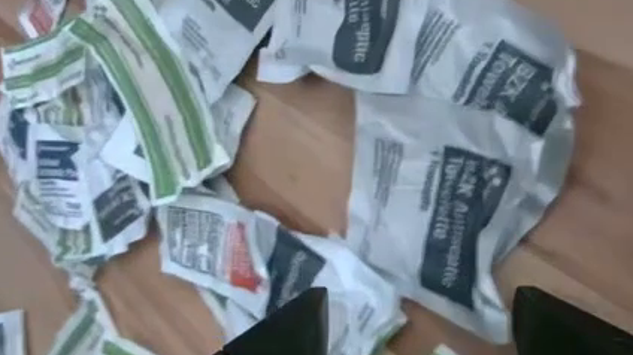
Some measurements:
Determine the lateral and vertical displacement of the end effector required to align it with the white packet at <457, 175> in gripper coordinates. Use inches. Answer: Right: 0.3 in / up: 1.0 in.
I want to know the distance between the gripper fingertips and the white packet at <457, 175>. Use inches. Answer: About 1.2 in.
